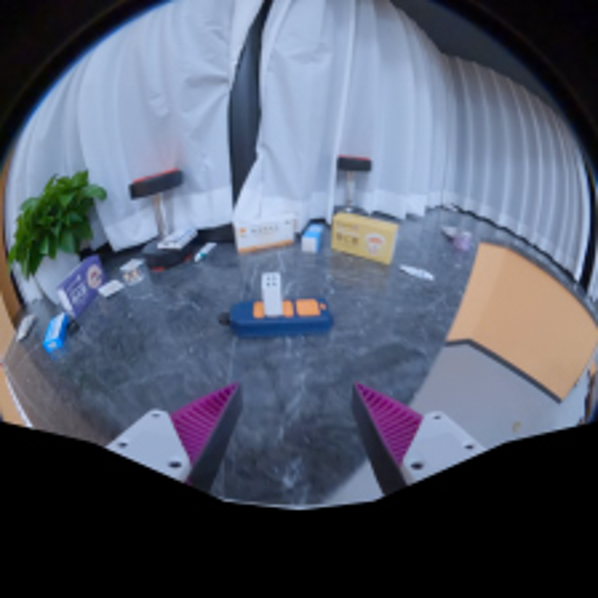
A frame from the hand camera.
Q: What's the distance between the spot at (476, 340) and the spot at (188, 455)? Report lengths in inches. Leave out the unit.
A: 77.7
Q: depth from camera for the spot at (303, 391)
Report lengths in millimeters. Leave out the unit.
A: 296
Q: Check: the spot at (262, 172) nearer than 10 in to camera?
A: no
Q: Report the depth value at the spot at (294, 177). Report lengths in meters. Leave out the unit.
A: 0.616
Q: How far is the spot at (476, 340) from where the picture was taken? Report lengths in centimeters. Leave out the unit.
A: 140.6
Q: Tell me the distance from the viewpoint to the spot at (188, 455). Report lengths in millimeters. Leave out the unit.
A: 70
